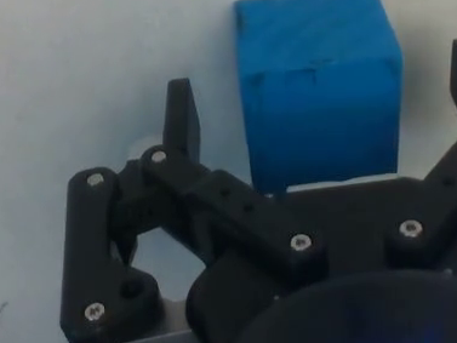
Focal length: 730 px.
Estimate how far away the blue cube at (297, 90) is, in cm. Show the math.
Real span ≈ 4.8 cm
Endpoints: (241, 98), (402, 76)
Span in pixels = √((402 − 241)² + (98 − 76)²) = 162 px
Distance from the camera = focal length × real span ÷ span in pixels = 730 × 4.8 ÷ 162 = 21.6 cm
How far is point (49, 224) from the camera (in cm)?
31.9
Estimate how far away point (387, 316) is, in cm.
11.4
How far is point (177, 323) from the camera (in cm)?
15.0
